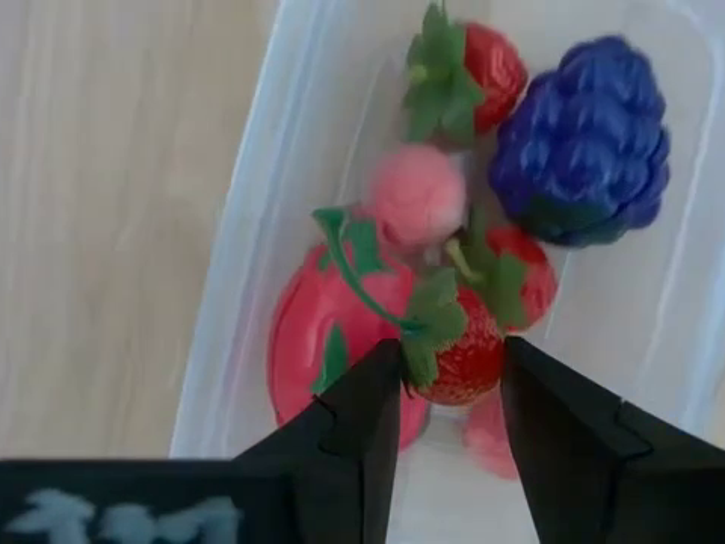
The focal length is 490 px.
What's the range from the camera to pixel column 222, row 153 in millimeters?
161 mm
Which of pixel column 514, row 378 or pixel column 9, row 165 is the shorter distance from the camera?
pixel column 514, row 378
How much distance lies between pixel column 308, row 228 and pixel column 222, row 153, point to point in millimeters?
36 mm
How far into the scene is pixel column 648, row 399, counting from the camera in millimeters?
169 mm
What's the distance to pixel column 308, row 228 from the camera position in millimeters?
162 mm
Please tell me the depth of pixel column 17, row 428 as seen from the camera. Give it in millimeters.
162 mm
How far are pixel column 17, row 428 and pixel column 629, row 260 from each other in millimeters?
210 mm
